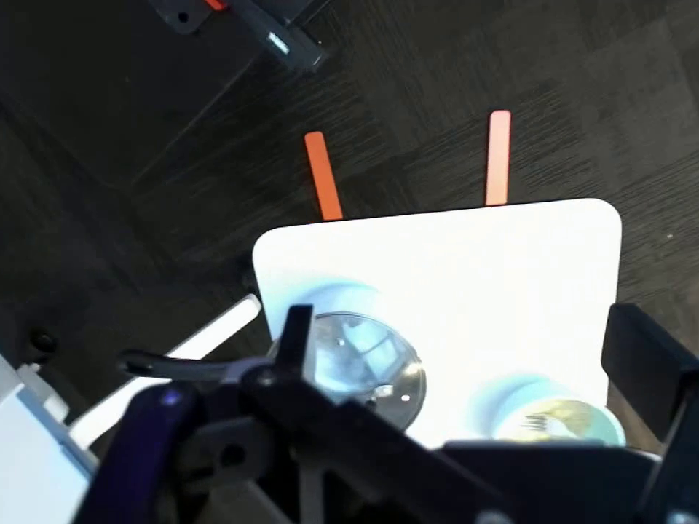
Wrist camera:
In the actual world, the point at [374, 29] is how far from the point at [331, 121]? approximately 0.8 ft
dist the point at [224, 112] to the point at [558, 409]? approximately 3.6 ft
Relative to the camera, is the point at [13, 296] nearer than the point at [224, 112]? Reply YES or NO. NO
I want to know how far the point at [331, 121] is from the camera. approximately 4.5 ft
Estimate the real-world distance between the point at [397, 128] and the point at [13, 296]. approximately 4.2 ft
